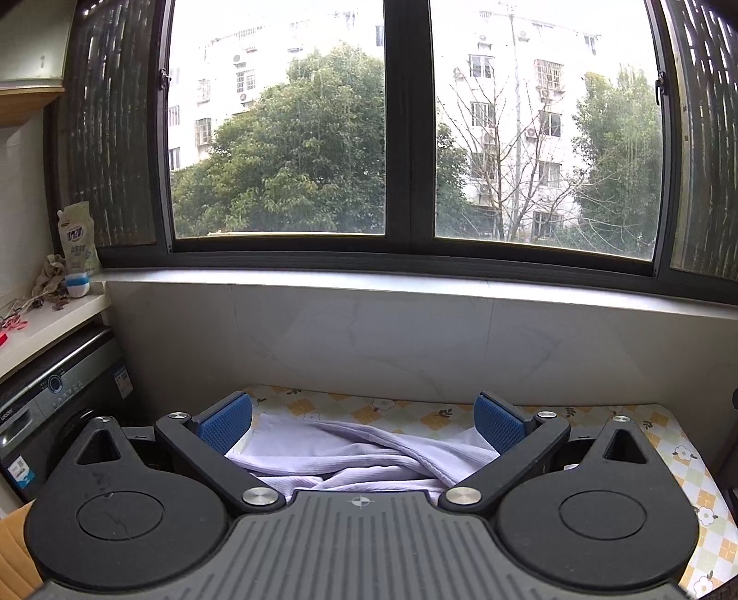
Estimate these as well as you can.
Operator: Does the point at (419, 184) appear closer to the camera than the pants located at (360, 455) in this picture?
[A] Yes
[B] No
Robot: B
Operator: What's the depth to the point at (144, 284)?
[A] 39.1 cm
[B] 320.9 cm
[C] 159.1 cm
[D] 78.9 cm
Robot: D
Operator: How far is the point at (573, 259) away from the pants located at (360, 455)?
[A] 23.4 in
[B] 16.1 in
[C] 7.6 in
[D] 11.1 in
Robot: A
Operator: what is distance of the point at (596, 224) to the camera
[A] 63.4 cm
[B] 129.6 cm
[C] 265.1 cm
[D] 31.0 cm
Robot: A
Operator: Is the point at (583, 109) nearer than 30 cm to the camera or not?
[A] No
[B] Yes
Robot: A
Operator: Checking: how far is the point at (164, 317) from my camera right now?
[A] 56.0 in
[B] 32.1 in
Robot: B
